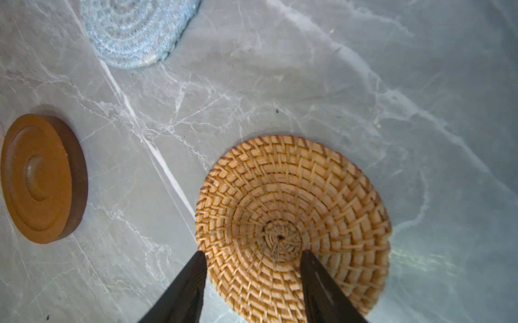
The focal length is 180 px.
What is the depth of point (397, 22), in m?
0.09
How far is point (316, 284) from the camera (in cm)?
7.2
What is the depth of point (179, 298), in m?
0.07
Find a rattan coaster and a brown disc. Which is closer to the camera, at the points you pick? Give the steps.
Rattan coaster: at (286, 200), depth ~ 9.9 cm
Brown disc: at (44, 165), depth ~ 16.3 cm
Comparison: 9.9 < 16.3
Answer: rattan coaster
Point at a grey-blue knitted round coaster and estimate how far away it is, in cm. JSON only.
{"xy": [133, 29], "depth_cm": 12.7}
